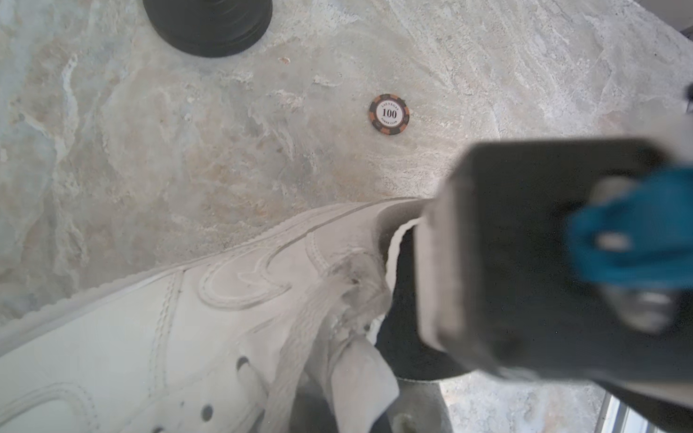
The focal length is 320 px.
Estimate the camera's range to the spot at (330, 80). Measure in centimeters.
30.2cm.
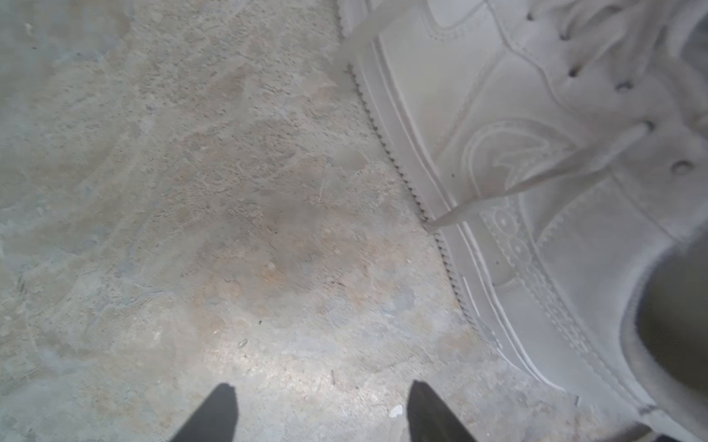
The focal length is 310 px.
Estimate the camera's range to the spot at (128, 355). Measure in centimeters.
14.1cm.
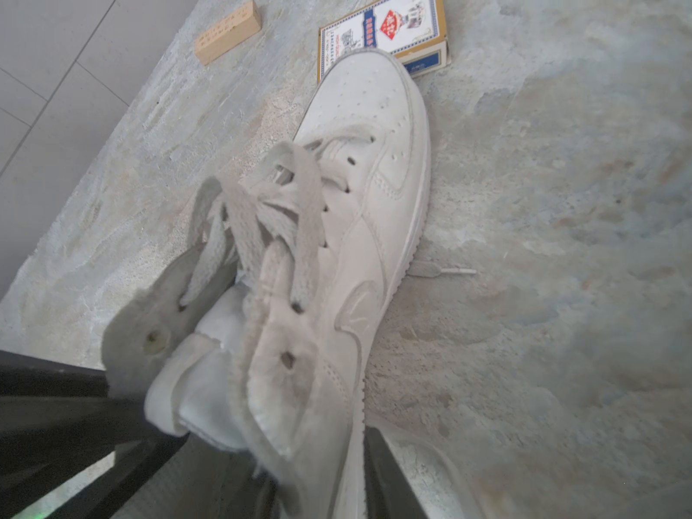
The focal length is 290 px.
Estimate the camera's range to the spot at (488, 101). Measure in centimeters.
18.8cm.
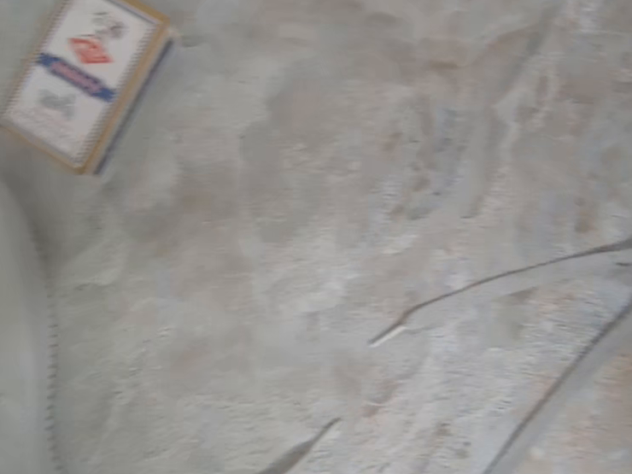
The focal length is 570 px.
Estimate the camera's range to the spot at (601, 230). Measure in centimeters.
26.9cm.
